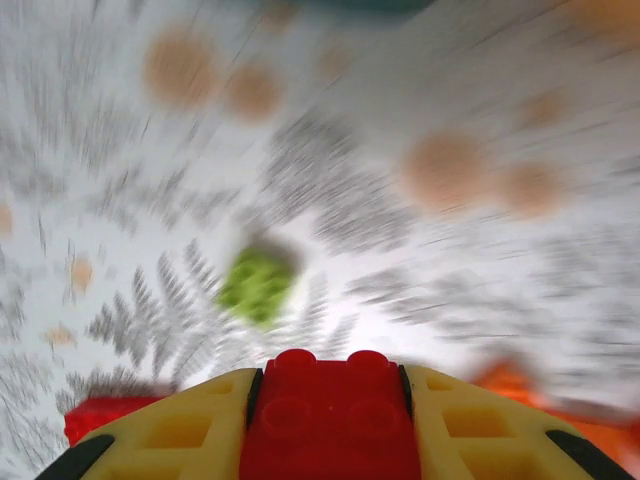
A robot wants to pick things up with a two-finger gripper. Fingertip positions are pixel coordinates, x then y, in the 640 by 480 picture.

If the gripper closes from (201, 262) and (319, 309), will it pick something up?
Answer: Yes

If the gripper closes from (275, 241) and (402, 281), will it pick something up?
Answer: No

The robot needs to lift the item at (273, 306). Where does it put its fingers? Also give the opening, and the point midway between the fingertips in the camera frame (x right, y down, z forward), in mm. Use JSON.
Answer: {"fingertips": [[218, 261], [305, 306]], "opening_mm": 53, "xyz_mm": [-33, 24, 210]}

